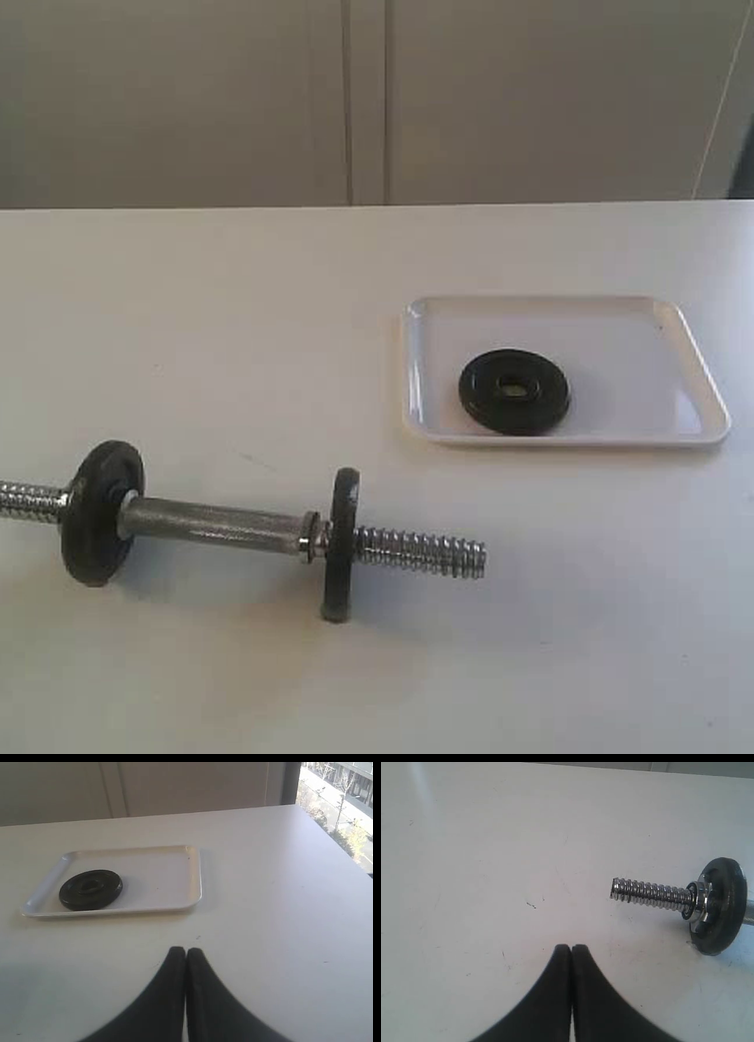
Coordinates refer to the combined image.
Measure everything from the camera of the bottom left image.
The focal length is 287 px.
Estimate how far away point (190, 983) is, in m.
0.09
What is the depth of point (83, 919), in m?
0.40
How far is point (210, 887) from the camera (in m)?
0.44
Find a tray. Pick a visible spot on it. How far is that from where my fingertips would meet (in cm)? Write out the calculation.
Where the fingertips would meet: pixel (184, 966), depth ≈ 12.0 cm
Tray: pixel (157, 876), depth ≈ 47.4 cm
Ahead = object depth - fingertip depth = 47.4 - 12.0 = 35.4 cm
Right of the fingertips ≈ -4.6 cm
Down from the fingertips ≈ -5.5 cm
Distance = sqrt(ahead^2 + right^2 + down^2) = sqrt(35.4^2 + (-4.6)^2 + (-5.5)^2) = 36.1 cm
